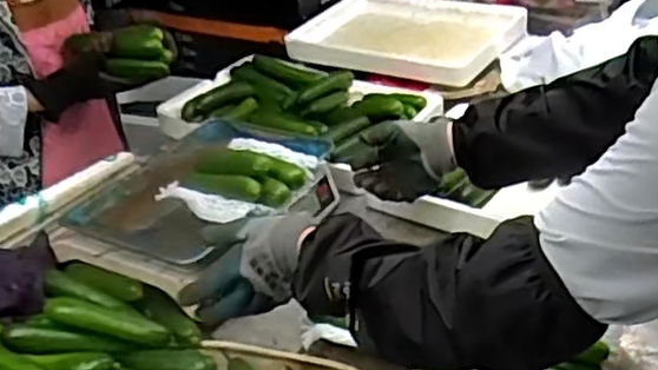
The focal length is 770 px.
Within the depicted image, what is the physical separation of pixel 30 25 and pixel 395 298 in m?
0.773

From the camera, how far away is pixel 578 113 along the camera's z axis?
2.907 feet

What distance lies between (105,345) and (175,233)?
173mm

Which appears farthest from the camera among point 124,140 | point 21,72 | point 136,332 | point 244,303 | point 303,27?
point 303,27

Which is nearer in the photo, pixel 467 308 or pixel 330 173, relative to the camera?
pixel 467 308

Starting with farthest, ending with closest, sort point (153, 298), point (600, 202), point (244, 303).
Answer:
point (153, 298) > point (244, 303) > point (600, 202)

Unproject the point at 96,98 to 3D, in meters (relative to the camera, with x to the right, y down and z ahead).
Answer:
(-0.378, -0.139, 1.277)

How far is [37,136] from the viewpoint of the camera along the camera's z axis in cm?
119.7

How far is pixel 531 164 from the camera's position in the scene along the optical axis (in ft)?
3.037

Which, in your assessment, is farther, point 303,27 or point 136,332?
point 303,27

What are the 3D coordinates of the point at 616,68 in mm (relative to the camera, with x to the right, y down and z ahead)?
(325, -131, 864)

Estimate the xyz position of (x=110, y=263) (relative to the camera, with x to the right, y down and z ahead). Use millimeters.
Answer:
(-276, 100, 976)

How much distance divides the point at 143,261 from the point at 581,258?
23.72 inches

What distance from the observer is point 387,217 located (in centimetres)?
118.6

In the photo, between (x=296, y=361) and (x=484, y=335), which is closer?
(x=484, y=335)

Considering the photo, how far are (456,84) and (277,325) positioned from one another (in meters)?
0.795

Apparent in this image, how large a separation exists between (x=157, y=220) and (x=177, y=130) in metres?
0.408

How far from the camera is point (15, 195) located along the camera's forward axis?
119.4cm

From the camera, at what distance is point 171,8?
83.40 inches

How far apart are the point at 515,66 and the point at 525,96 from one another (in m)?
0.638

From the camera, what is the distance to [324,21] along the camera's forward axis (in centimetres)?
184.6

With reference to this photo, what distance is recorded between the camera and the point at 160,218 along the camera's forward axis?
1.023 meters

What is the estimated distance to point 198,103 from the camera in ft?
4.574
